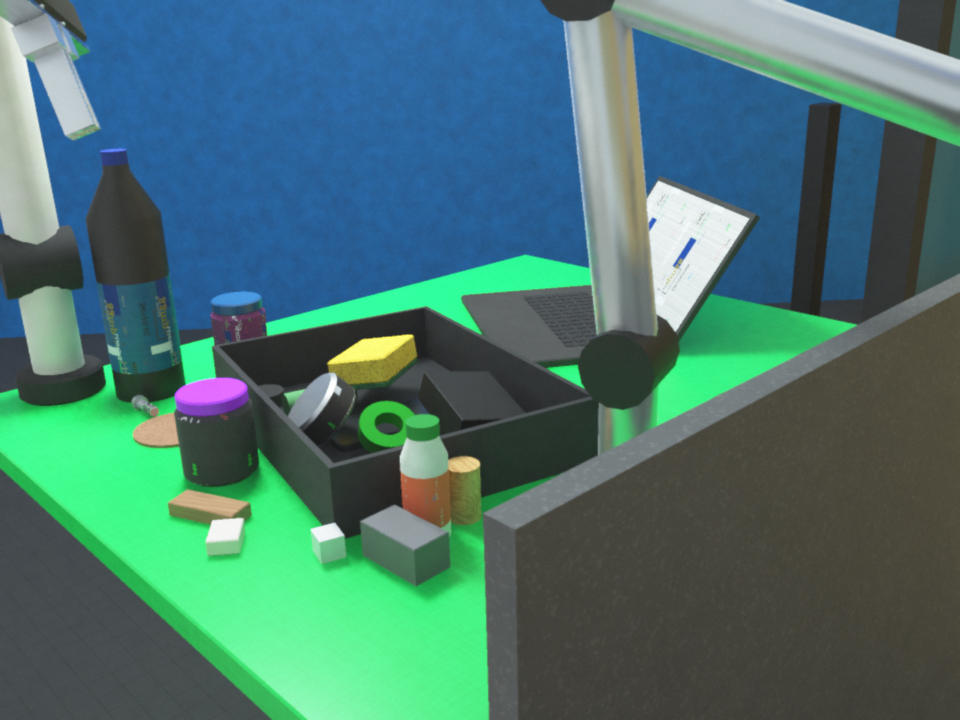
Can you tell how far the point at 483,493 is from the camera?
around 91.7cm
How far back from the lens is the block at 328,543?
around 80.8cm
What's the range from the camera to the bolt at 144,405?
around 113.1cm
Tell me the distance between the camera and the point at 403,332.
around 127.1cm
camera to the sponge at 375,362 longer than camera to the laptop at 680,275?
nope
